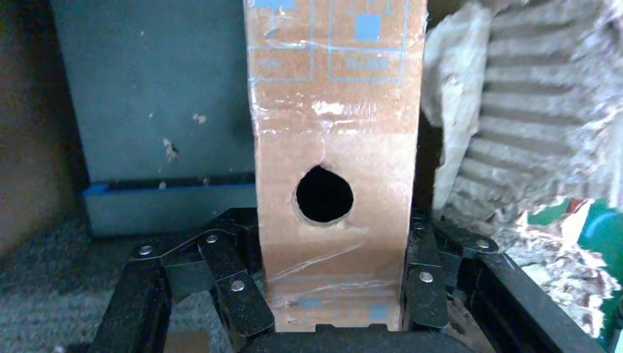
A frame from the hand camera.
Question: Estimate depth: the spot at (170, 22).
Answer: 8.5 in

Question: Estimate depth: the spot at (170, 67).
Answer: 8.8 in

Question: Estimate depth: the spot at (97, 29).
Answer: 8.4 in

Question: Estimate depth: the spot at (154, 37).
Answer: 8.6 in

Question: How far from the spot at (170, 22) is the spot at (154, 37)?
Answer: 0.6 in

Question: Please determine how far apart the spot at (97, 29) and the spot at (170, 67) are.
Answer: 2.0 in

